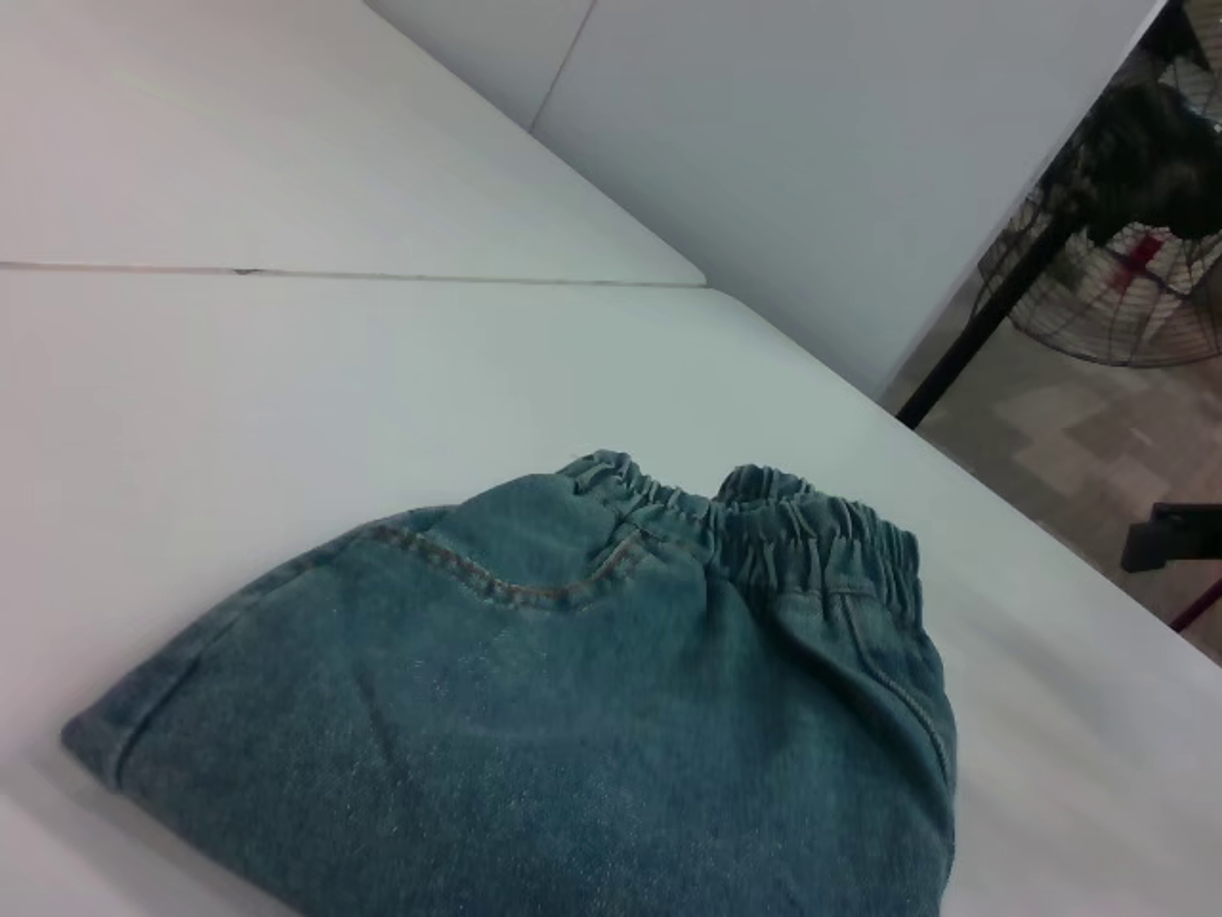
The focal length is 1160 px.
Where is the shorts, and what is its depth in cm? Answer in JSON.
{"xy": [556, 726], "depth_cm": 30.6}
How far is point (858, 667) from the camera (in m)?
0.365
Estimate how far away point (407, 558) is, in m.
0.332
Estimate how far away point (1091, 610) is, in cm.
71.7
